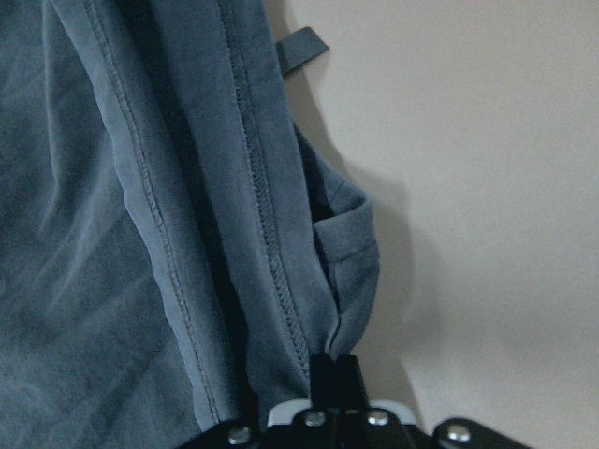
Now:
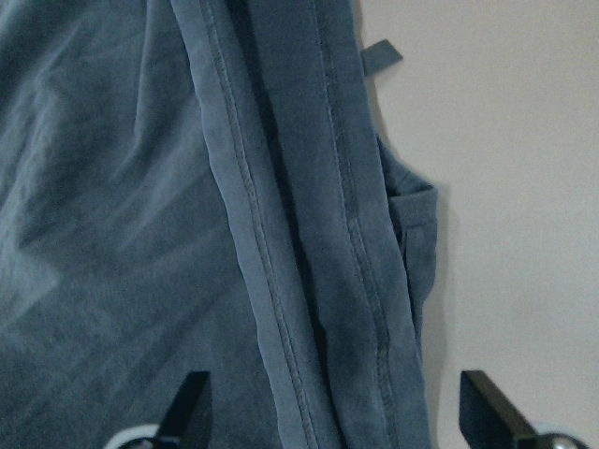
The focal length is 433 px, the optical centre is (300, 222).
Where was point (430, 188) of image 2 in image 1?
moved
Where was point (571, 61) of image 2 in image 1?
out of view
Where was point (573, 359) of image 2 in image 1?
out of view
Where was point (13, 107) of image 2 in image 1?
out of view
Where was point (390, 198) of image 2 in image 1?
moved
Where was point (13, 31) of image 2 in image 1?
out of view
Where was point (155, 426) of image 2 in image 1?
out of view
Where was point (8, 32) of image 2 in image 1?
out of view
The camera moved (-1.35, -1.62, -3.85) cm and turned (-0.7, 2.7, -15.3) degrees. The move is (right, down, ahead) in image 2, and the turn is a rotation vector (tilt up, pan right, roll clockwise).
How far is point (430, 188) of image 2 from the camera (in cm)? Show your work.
In image 1: it moved, so can't triangulate
Estimated depth ≈ 20.9 cm
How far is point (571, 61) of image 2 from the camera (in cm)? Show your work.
In image 1: out of view, so can't triangulate
Estimated depth ≈ 21.1 cm
